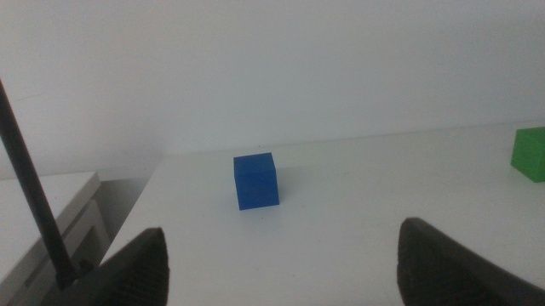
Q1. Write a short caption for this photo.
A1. Two blocks on a tabletop

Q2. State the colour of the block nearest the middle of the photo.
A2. Blue

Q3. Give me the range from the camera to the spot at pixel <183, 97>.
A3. 62.7 centimeters, roughly.

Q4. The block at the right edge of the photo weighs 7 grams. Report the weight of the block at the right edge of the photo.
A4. The block at the right edge weighs 7 grams.

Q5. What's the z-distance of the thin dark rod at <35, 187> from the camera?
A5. Roughly 42.9 centimeters.

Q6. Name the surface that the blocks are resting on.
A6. A pale, plain tabletop

